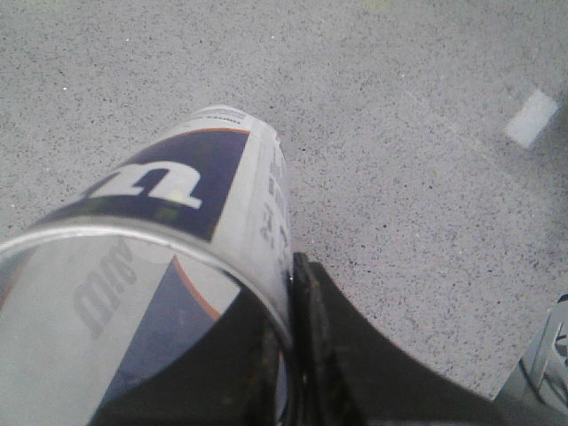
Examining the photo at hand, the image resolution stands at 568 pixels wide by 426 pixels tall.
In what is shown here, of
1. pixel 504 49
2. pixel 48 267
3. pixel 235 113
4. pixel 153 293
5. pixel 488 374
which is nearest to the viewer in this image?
pixel 48 267

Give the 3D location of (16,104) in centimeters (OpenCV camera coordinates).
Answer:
(-23.0, -7.6, 37.7)

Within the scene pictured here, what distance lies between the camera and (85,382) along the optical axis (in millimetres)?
129

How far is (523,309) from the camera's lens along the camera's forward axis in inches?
14.27

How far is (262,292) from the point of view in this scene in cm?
9.3

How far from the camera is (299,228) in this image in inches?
14.40

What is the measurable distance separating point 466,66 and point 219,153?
0.375m

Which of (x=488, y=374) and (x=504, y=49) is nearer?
(x=488, y=374)

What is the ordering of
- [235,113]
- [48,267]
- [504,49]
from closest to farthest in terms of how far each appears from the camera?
[48,267], [235,113], [504,49]

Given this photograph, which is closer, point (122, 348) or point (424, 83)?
point (122, 348)

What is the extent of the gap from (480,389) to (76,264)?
0.326 m

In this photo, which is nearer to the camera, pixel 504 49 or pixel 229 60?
pixel 229 60

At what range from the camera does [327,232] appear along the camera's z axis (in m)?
0.367

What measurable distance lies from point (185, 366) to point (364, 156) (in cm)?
34.0

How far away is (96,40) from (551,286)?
45.7cm

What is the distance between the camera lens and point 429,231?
37.6cm

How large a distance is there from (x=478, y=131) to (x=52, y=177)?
38.0 centimetres

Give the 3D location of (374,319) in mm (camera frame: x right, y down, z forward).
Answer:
(72, 101, 348)

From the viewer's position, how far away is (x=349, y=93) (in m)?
0.413

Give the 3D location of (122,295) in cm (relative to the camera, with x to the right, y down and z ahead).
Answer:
(-5.4, 3.4, 14.6)

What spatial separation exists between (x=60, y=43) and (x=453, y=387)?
43.9 centimetres

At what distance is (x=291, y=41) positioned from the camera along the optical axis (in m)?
0.426

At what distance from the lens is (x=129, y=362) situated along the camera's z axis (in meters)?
0.136
